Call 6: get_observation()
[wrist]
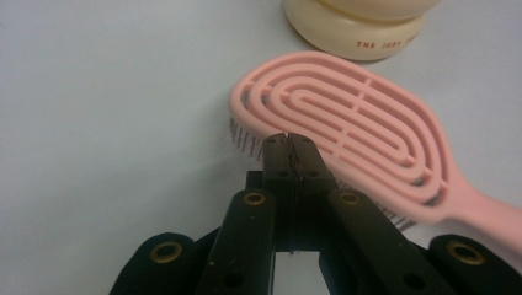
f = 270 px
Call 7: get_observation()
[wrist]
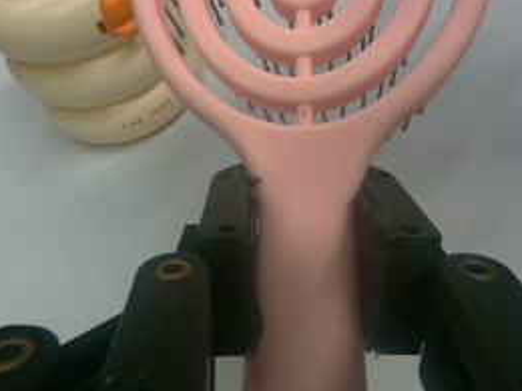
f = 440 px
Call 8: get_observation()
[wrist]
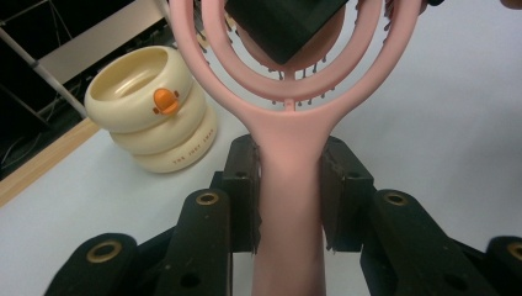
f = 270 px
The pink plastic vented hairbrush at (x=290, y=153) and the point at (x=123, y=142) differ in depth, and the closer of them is the pink plastic vented hairbrush at (x=290, y=153).
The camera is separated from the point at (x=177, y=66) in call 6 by 173 mm.
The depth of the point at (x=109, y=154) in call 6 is 140 mm.
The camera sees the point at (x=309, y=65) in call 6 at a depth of 133 mm.
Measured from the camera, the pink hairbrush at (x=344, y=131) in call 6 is 112 mm away.
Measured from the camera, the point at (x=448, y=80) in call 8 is 269 mm away.
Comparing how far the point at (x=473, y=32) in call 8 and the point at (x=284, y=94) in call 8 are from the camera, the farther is the point at (x=473, y=32) in call 8.
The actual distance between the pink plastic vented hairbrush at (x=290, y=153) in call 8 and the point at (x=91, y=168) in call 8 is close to 323 mm.
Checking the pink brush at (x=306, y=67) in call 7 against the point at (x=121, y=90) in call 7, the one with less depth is the pink brush at (x=306, y=67) in call 7.
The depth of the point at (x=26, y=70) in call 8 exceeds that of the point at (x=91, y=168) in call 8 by 968 mm.
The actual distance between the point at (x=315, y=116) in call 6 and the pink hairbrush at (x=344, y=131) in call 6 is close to 14 mm.
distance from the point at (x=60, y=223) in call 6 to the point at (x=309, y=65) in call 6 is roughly 139 mm
